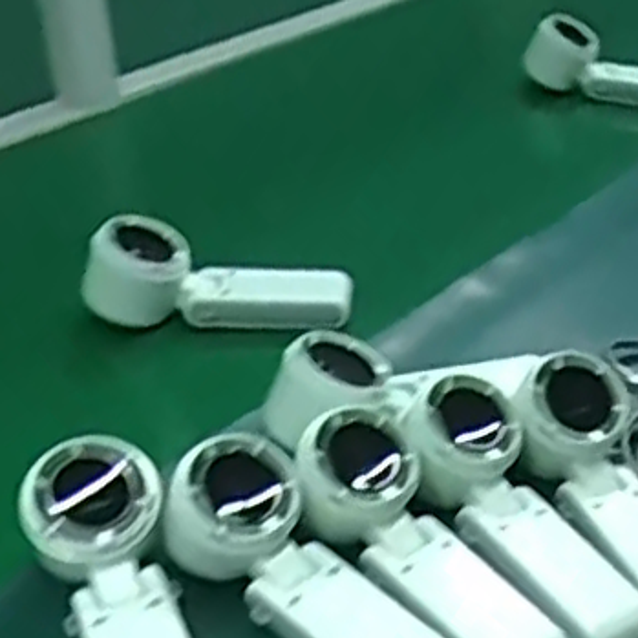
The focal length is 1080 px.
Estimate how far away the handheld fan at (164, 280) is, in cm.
70.0
